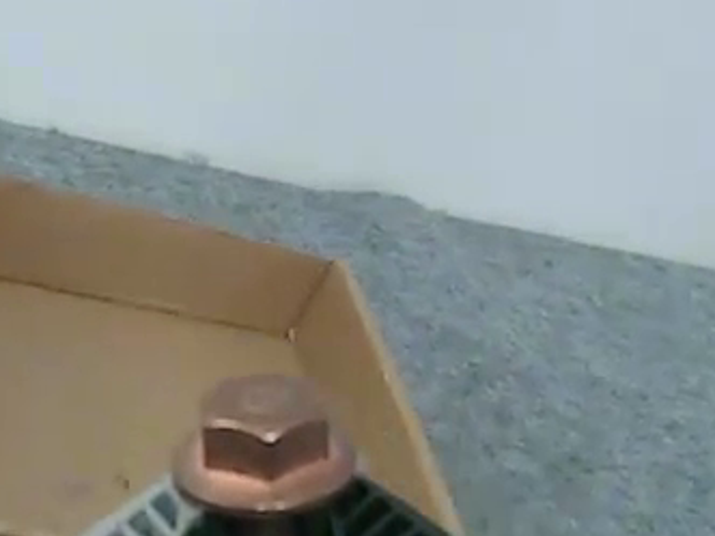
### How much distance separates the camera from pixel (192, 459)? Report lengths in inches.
4.5 inches

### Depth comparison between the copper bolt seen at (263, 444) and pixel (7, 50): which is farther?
pixel (7, 50)

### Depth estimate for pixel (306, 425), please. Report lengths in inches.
4.4 inches

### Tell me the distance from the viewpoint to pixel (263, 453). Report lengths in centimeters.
10.9 centimeters

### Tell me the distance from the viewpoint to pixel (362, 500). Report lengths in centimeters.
11.4 centimeters

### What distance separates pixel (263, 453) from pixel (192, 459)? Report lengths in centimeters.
1.1 centimeters

